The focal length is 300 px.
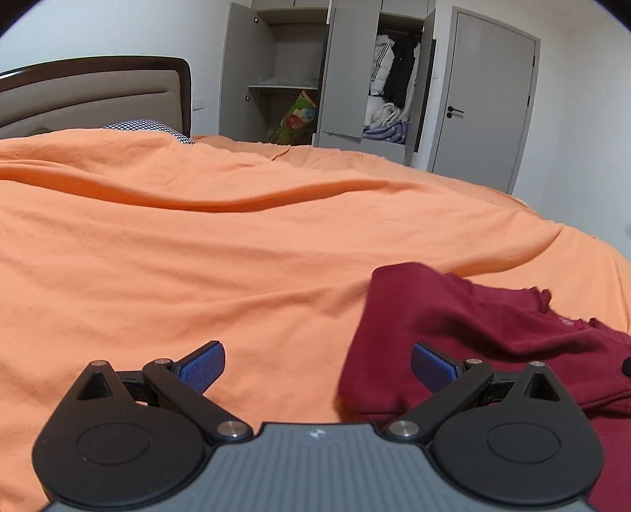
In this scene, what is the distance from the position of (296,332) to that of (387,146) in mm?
2683

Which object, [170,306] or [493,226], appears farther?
[493,226]

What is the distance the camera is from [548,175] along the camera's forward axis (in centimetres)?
215.9

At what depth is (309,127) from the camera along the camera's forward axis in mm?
2644

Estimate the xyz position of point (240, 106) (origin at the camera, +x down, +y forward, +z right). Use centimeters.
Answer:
(-167.8, 257.3, -78.6)

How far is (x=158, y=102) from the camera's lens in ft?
4.483

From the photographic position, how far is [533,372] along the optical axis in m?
0.080

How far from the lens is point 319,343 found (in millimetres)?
226

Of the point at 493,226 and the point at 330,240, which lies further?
the point at 493,226

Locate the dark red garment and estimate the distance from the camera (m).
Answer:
(453,315), 0.200 m

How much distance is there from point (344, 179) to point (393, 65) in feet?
8.399

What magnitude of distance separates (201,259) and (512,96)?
3.023 metres

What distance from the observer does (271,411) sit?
0.172m

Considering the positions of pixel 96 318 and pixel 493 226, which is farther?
pixel 493 226

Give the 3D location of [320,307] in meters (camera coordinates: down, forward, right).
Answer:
(0.032, 0.259, 0.003)

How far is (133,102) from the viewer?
3.879 feet

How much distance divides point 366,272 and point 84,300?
10.53 inches

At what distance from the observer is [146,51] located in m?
1.267
